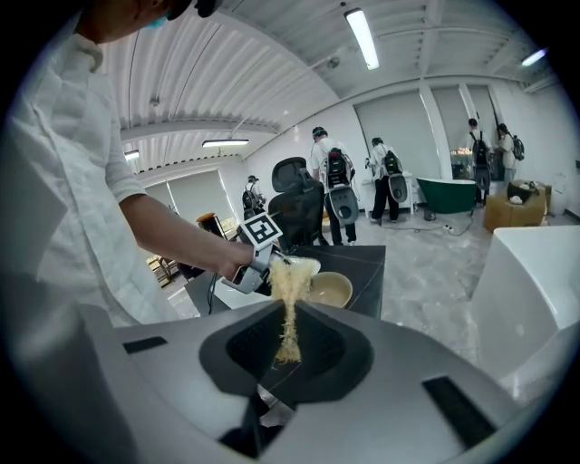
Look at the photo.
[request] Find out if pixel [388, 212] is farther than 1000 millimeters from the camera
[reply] yes
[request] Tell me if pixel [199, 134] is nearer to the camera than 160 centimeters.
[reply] no
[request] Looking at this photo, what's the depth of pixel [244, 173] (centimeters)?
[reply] Maybe 438.4 centimeters.
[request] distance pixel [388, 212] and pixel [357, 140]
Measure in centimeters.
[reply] About 177.7 centimeters.
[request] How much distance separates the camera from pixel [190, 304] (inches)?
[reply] 68.4 inches.
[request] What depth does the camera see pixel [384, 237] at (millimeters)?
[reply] The camera is 1803 millimeters from pixel [384, 237].
